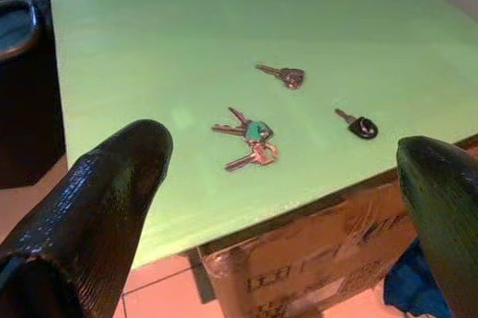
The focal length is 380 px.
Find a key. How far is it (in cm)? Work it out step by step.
Position in the image: (364, 127)
Endpoints: (338, 115), (377, 134)
Apparent size = sqrt((377 - 338)^2 + (134 - 115)^2) = 43 px
Real size: about 3.8 cm
Distance = focal length * real size / apparent size = 380 * 3.8 / 43 = 33.6 cm
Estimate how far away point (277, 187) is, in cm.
30.2
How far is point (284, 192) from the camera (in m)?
0.299
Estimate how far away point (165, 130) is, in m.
0.099
